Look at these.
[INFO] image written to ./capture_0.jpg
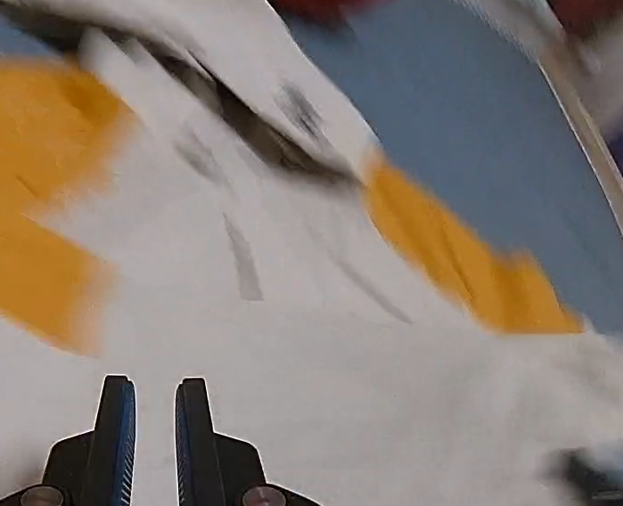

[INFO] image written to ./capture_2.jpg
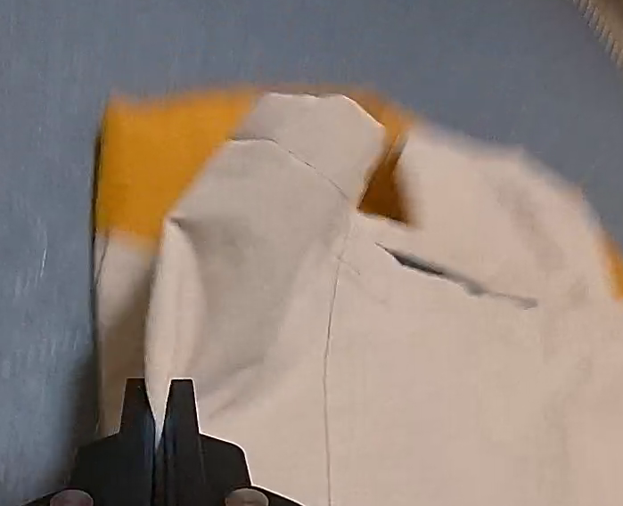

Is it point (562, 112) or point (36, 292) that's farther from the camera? point (562, 112)
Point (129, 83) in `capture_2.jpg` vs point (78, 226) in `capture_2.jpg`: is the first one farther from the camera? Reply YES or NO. YES
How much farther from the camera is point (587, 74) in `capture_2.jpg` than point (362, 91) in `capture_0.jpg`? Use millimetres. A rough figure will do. 311
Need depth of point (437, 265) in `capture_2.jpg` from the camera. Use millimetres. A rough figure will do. 296
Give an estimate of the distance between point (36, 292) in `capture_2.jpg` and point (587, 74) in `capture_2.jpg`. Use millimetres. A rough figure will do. 1071
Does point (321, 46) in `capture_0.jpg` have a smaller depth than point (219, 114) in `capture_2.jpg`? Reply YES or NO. NO
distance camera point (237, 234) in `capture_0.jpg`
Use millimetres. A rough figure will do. 382
